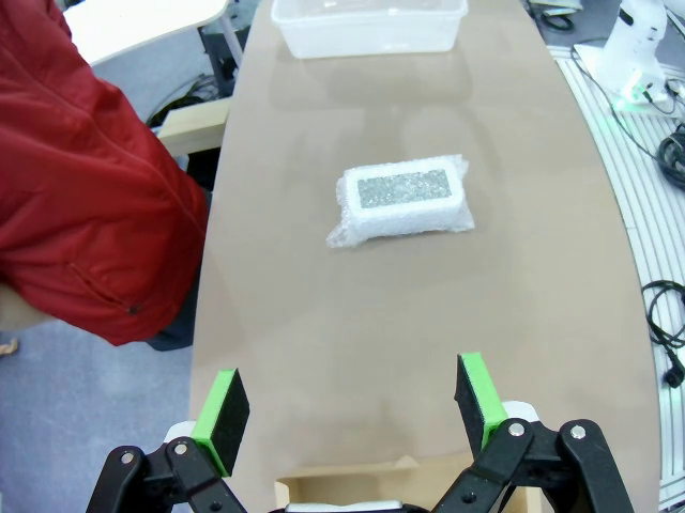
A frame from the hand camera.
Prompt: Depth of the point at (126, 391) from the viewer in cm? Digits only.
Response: 140.2

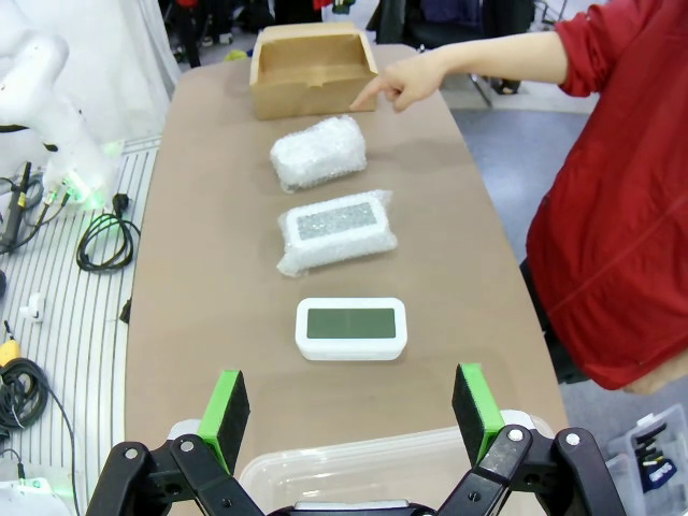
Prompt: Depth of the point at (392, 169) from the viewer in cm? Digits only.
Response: 66.6

